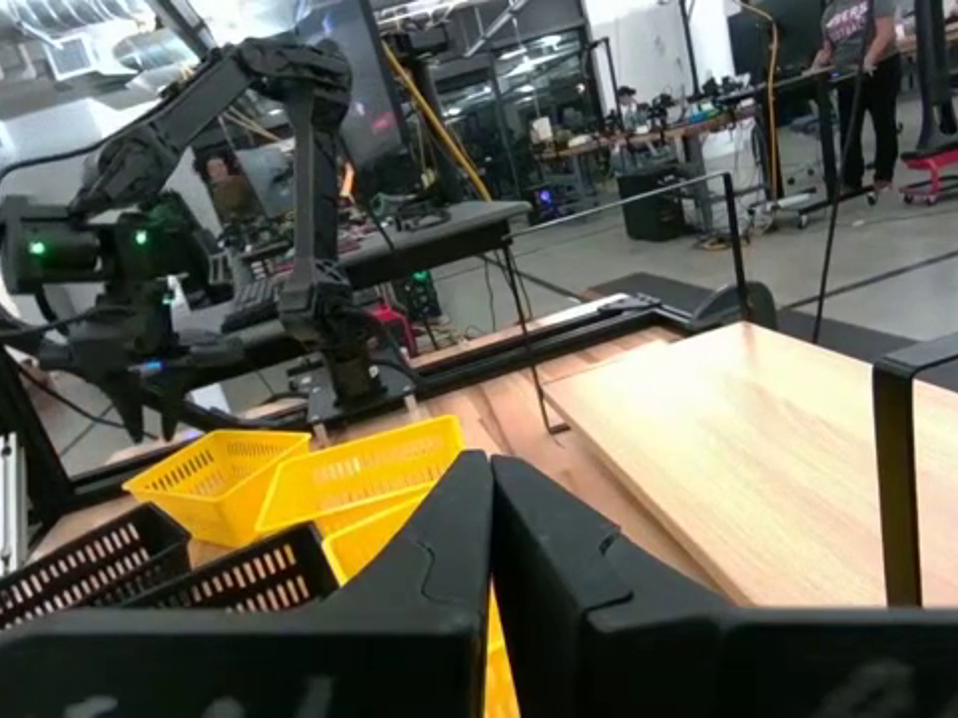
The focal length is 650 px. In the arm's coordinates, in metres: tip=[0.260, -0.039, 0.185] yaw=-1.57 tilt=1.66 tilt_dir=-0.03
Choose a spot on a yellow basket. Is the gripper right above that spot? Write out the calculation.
Yellow basket: at (338, 485)
Where the gripper would land: below the image
Offset right in the image ~ -0.130 m
Offset up in the image ~ 0.373 m
Image right, in the arm's axes = (cos(yaw), sin(yaw)) = (cos(-1.57), sin(-1.57)) = (0.001, -1.000)
Image up, in the arm's axes = (-sin(yaw), cos(yaw)) = (1.000, 0.001)
Move = offset right * image right + offset up * image up = -0.130 * (0.001, -1.000) + 0.373 * (1.000, 0.001) = (0.373, 0.130) m
Target = tip + move = (0.260, -0.039) + (0.373, 0.130) = (0.633, 0.091) m
Distance to move = sqrt(0.373**2 + 0.130**2) = 0.395 m
Lined up (within 0.02 m)? 0.395 >= 0.02, so no
